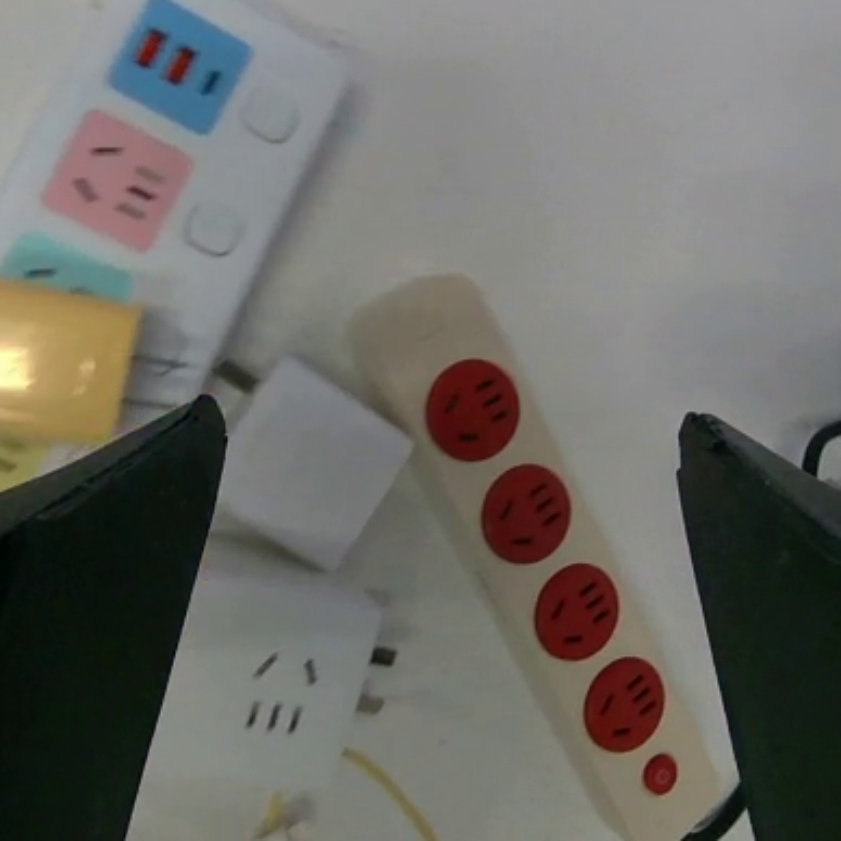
Prompt: Current distance from fingertips to the yellow plug? [cm] Format: JSON
Response: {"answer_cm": 13.4}

Prompt: Camera view: the white adapter at (315, 460) left or right of the gripper? Format: JSON
Response: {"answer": "left"}

Prompt: Is the white power strip at (434, 354) left or right of the gripper, and by how much? [cm] Format: JSON Count right as positive.
Response: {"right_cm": -1.2}

Prompt: How far ahead of the fingertips, along the approach axis, is the white adapter at (315, 460)? [cm] Format: JSON
Response: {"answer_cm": 6.3}

Prompt: How far does the hand have to reach forward to get level with the white power strip at (434, 354)? [cm] Format: JSON
Response: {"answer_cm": 10.3}

